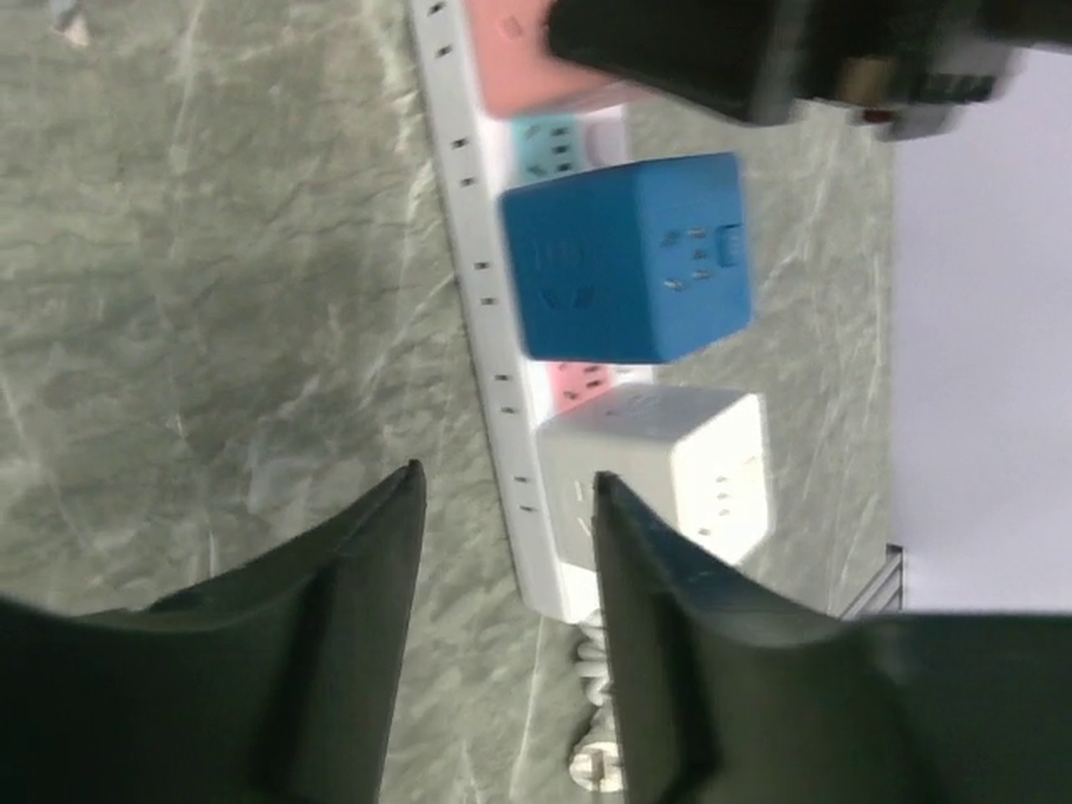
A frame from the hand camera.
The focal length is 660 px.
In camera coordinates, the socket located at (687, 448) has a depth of 21 centimetres.
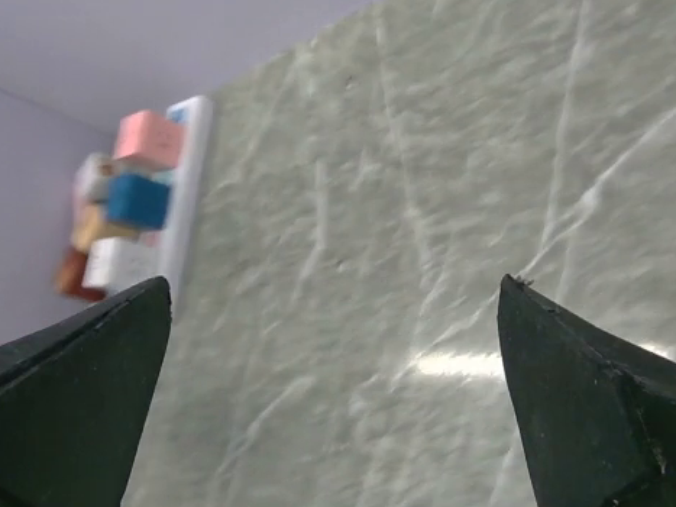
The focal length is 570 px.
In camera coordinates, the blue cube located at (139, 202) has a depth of 71 centimetres.
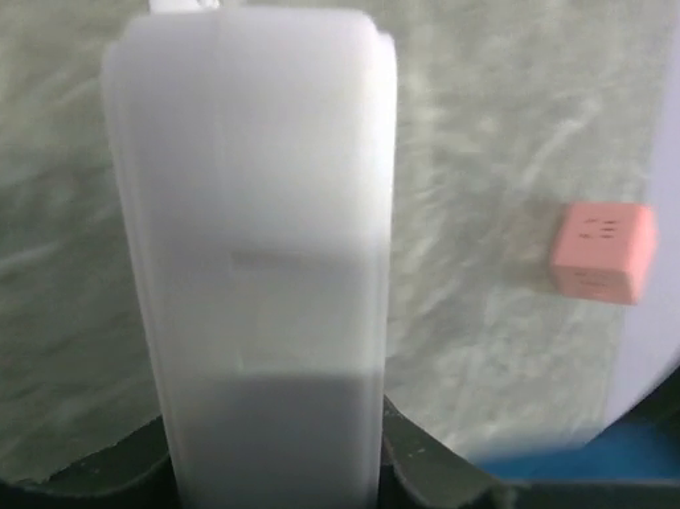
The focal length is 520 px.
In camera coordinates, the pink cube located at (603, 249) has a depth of 39 centimetres.
